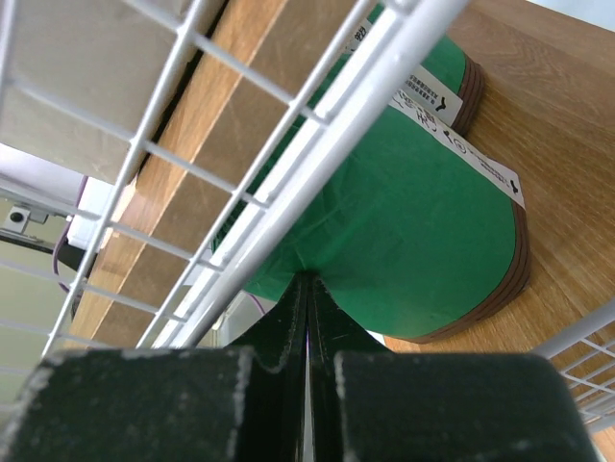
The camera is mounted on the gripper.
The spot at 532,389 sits 3.3 centimeters from the camera.
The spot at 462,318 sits 17.5 centimeters from the camera.
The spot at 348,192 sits 12.6 centimeters from the camera.
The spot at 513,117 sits 20.3 centimeters from the camera.
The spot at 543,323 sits 15.3 centimeters from the camera.
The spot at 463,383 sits 3.3 centimeters from the camera.
